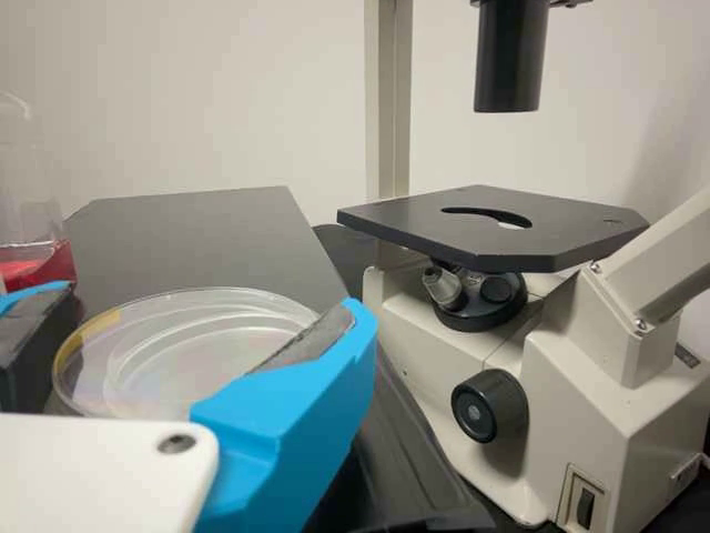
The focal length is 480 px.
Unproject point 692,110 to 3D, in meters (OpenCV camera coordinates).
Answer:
(0.291, -0.134, 0.422)

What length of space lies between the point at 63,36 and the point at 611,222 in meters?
0.862

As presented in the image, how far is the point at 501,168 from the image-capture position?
2.003ft

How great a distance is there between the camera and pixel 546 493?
12.10 inches

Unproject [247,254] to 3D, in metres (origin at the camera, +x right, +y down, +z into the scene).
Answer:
(-0.082, -0.008, 0.368)

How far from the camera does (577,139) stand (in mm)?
519

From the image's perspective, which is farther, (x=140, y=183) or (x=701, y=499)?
(x=140, y=183)

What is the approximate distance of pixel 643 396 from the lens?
0.281 metres

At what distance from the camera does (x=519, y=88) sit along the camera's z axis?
1.051 feet

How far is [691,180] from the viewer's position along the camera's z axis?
0.433 meters

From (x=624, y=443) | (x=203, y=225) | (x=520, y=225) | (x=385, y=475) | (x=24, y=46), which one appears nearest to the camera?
(x=385, y=475)

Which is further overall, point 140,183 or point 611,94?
point 140,183

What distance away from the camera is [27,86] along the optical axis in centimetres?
81.2

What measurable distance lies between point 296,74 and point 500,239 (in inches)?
24.88

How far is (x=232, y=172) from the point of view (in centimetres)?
88.1

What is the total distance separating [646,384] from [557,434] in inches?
2.33

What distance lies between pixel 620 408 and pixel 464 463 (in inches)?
4.71

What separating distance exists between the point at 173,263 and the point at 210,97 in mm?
569

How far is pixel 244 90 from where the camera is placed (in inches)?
32.73

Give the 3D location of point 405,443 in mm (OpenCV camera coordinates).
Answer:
(17, 60, 165)

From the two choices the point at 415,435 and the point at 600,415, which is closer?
the point at 415,435

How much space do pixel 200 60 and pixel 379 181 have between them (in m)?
0.535

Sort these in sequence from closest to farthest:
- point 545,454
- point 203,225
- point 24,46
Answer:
point 545,454, point 203,225, point 24,46
